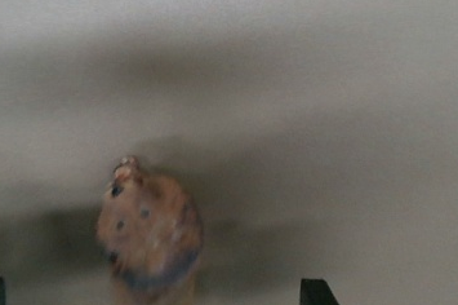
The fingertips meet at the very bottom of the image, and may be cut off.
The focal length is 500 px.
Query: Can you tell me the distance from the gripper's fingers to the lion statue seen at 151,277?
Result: About 1.0 inches from the lion statue seen at 151,277.
